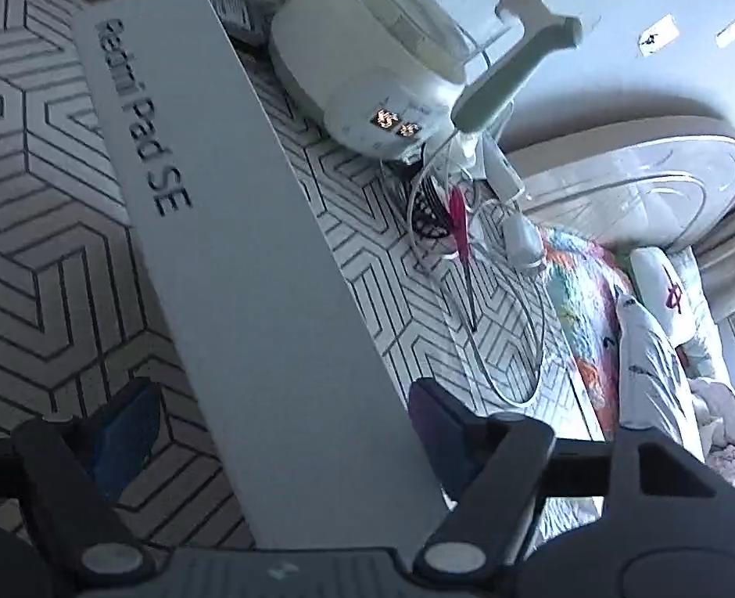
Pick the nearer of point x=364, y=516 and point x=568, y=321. point x=364, y=516
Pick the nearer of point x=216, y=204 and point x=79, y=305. point x=216, y=204
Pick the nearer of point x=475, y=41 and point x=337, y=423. point x=337, y=423
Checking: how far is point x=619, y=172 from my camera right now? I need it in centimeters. approximately 117.1 cm
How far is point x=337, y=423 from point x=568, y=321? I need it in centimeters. approximately 110.5 cm
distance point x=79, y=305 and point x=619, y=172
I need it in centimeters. approximately 117.8 cm
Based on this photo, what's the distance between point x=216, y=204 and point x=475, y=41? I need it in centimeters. approximately 38.5 cm
